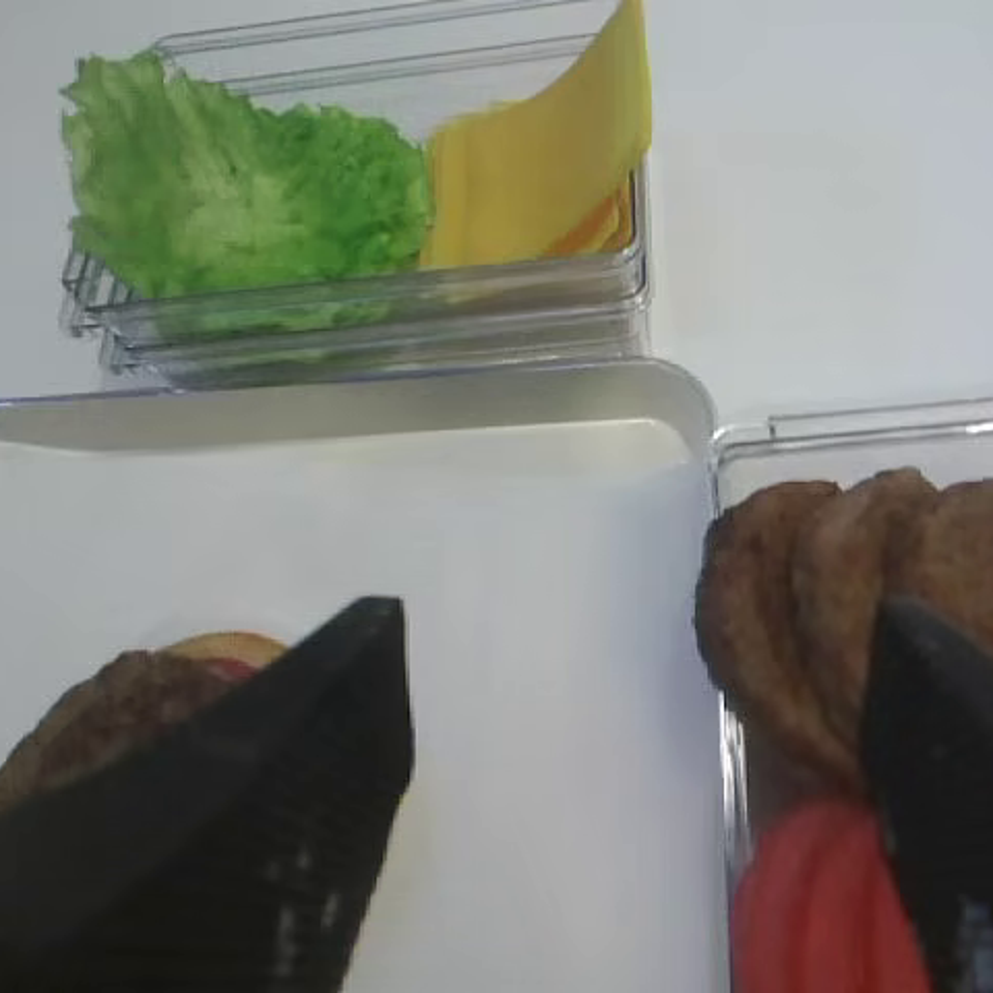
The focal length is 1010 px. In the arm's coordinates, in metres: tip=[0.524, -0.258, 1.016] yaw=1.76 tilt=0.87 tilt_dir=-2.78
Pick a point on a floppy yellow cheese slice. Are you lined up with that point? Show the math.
Floppy yellow cheese slice: pixel (526, 174)
Spot straight below the gripper: (752, 832)
Gap right in the image ≈ -0.073 m
Gap up in the image ≈ 0.235 m
Image right, in the arm's axes = (cos(yaw), sin(yaw)) = (cos(1.76), sin(1.76)) = (-0.188, 0.982)
Image up, in the arm's axes = (-sin(yaw), cos(yaw)) = (-0.982, -0.188)
Move = gap right × image right + gap up × image up = -0.073 × (-0.188, 0.982) + 0.235 × (-0.982, -0.188) = (-0.217, -0.116) m
New position = tip + move = (0.524, -0.258) + (-0.217, -0.116) = (0.307, -0.374) m
Distance to move = √((-0.217)² + (-0.116)²) = 0.246 m
Lined up (within 0.02 m)? 0.246 ≥ 0.02, so no
